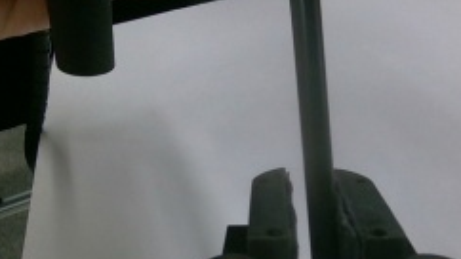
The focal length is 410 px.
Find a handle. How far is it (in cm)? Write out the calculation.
Location: (80, 4)
Edges: (51, 21), (111, 13)
Size in pixels = sqrt((111 - 51)**2 + (21 - 13)**2) = 61 px
Actual size ~ 2.3 cm
Distance from the camera = focal length * actual size / size in pixels = 410 * 2.3 / 61 = 15.5 cm
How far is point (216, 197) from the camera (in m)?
0.239
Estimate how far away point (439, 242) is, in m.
0.195
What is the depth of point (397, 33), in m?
0.353
